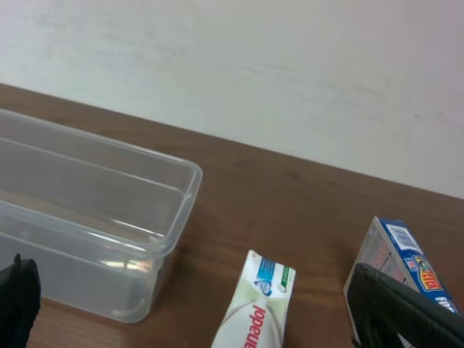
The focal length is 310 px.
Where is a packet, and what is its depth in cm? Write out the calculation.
Location: (250, 329)
Endpoints: (232, 299), (285, 320)
Size in the image = sqrt((285 - 232)^2 + (320 - 299)^2) = 57 px
True size ≈ 4.7 cm
Distance from the camera = focal length * true size / size in the image = 310 * 4.7 / 57 = 25.6 cm
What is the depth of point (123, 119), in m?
0.614
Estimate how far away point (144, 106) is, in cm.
62.0
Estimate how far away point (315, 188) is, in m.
0.522
